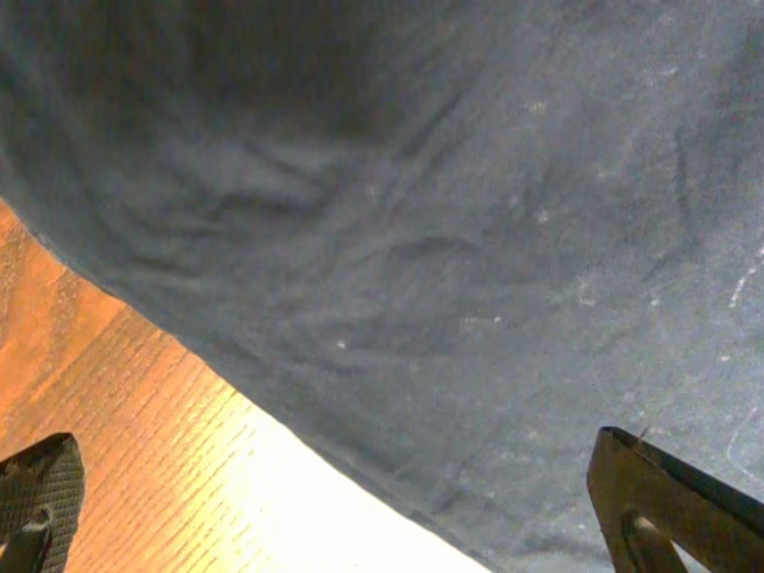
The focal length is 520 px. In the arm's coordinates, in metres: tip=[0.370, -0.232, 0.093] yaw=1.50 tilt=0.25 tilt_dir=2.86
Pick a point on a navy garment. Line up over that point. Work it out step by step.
Navy garment: at (468, 212)
Going straight down, the gripper lands at: (318, 331)
Error right in the image ≈ 0.052 m
Error up in the image ≈ 0.044 m
Image right, in the arm's axes = (cos(yaw), sin(yaw)) = (cos(1.50), sin(1.50)) = (0.071, 0.997)
Image up, in the arm's axes = (-sin(yaw), cos(yaw)) = (-0.997, 0.071)
Move = error right · image right + error up · image up = 0.052 · (0.071, 0.997) + 0.044 · (-0.997, 0.071) = (-0.040, 0.055) m
Target = tip + move = (0.370, -0.232) + (-0.040, 0.055) = (0.330, -0.177) m
Distance to move = √((-0.040)² + 0.055²) = 0.068 m
Lined up already (within 0.02 m)? 0.068 ≥ 0.02, so no
